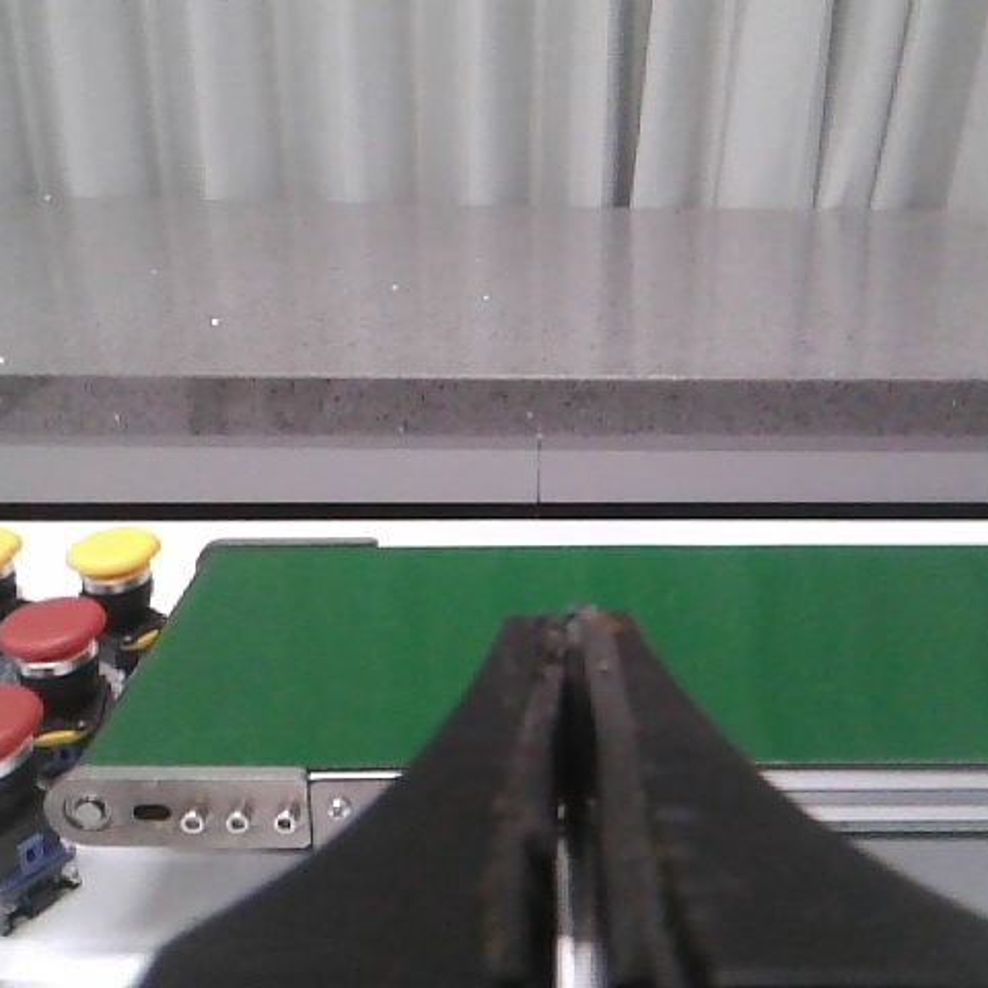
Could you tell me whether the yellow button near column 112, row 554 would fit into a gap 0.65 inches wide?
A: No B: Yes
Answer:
A: No
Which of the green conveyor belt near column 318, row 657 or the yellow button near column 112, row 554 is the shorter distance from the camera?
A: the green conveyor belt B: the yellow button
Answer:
A: the green conveyor belt
